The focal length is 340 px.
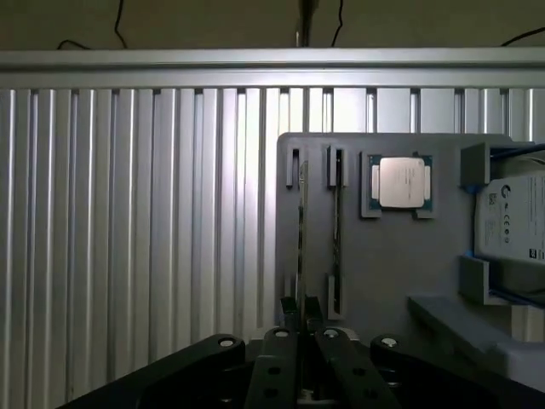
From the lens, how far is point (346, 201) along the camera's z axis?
0.29m

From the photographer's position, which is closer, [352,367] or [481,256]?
[352,367]

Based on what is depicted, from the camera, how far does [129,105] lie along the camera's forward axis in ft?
1.03

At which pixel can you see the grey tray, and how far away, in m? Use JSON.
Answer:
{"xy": [383, 265], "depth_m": 0.291}

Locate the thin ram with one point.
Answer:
(302,225)

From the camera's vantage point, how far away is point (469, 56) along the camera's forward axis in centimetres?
29.9

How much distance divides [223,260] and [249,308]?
50 millimetres

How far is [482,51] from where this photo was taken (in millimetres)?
299

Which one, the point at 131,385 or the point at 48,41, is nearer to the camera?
the point at 131,385

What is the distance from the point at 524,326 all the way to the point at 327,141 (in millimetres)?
242

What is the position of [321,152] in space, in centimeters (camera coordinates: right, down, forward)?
(4.4, -4.9, 29.6)

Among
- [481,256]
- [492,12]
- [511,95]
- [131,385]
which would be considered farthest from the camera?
[492,12]

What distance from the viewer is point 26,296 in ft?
1.03

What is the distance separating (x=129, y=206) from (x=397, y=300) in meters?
0.26

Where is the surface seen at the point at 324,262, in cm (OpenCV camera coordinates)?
(4.6, 4.7, 29.2)

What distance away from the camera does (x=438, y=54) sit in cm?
30.1

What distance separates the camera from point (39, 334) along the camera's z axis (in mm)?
313

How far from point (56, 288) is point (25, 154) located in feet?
0.43

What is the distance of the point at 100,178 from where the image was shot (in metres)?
0.31
